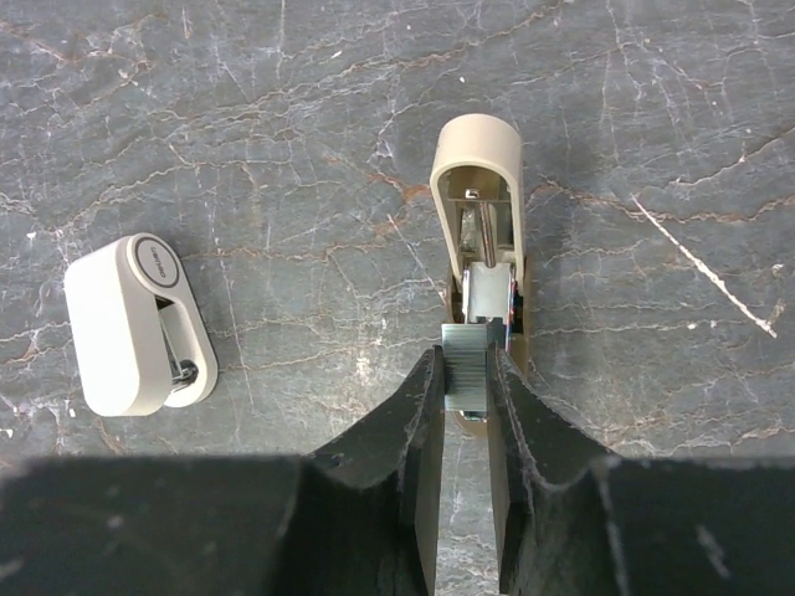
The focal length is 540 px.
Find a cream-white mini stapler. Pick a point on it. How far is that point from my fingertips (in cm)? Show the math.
Where the fingertips would meet: at (466, 360), depth ≈ 15.0 cm
Cream-white mini stapler: at (139, 334), depth ≈ 18.1 cm
Forward = object depth - fingertip depth = 18.1 - 15.0 = 3.1 cm
Right of the fingertips ≈ -11.1 cm
Down from the fingertips ≈ -0.5 cm
Straight-line distance = √(forward² + right² + down²) = √(3.1² + (-11.1)² + (-0.5)²) = 11.5 cm
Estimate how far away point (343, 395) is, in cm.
20.5
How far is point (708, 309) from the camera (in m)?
0.19
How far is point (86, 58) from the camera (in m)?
0.22
